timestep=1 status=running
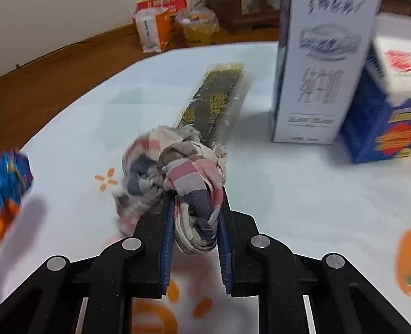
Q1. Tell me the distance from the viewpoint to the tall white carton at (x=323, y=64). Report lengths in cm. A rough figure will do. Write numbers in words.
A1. thirteen centimetres

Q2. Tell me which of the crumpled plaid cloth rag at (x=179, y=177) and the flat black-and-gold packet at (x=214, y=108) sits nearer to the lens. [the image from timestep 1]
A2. the crumpled plaid cloth rag

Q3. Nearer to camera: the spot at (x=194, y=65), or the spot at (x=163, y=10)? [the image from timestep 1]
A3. the spot at (x=194, y=65)

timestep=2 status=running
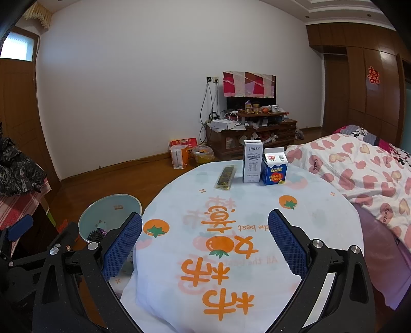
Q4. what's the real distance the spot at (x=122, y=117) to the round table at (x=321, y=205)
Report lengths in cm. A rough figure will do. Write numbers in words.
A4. two hundred thirteen centimetres

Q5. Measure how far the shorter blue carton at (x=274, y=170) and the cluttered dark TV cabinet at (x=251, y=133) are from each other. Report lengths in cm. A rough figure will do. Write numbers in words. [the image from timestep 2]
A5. one hundred seventy-one centimetres

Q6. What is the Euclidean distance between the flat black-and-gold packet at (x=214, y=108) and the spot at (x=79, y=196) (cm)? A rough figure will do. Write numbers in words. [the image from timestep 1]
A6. thirteen centimetres

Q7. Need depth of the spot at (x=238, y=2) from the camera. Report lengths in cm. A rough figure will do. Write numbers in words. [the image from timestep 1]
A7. one hundred twenty-nine centimetres

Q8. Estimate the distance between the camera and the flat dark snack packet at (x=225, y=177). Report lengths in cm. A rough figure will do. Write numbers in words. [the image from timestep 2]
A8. fifty-one centimetres

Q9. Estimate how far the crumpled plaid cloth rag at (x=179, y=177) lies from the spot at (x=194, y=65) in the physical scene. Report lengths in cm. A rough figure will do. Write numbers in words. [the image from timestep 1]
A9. eighteen centimetres

